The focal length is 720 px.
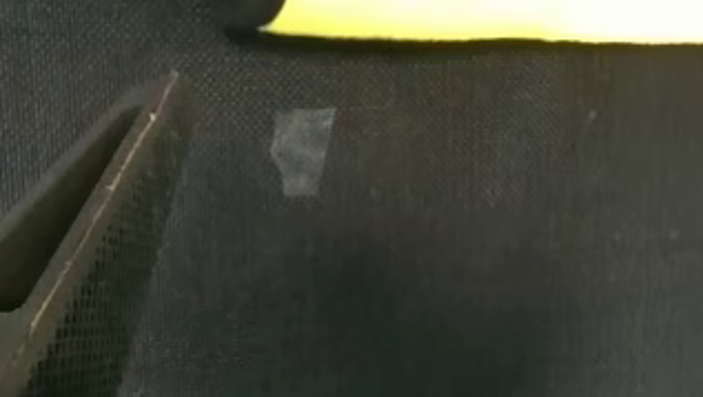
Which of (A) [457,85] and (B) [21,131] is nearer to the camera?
(B) [21,131]

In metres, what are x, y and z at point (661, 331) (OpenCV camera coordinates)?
(0.119, 0.051, 0.269)

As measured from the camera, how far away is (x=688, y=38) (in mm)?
237

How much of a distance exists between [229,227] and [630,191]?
146 millimetres

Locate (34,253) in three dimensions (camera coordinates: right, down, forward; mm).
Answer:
(-39, 7, 90)

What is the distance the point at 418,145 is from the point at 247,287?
0.07 m

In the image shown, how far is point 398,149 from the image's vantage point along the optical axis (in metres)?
0.23

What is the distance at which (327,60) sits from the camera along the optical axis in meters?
0.21

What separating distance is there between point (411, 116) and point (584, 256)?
0.08 meters

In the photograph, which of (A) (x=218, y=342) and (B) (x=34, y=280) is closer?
(B) (x=34, y=280)

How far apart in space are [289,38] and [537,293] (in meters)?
0.12

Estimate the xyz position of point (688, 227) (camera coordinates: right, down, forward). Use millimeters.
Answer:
(129, 11, 268)

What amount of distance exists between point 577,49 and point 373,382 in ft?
0.43

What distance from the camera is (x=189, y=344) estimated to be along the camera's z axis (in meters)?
0.21

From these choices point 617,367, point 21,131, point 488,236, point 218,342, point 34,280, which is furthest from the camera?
point 617,367

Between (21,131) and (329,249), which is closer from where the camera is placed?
(21,131)

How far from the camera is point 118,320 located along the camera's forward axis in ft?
0.33

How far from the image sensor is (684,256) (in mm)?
268

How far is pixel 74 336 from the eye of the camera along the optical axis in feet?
0.28

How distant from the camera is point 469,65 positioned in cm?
23.1

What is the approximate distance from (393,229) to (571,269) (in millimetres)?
71

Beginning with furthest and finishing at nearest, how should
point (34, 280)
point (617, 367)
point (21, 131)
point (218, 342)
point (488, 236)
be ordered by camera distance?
point (617, 367) > point (488, 236) > point (218, 342) > point (21, 131) > point (34, 280)

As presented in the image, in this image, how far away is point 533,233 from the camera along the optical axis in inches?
9.64
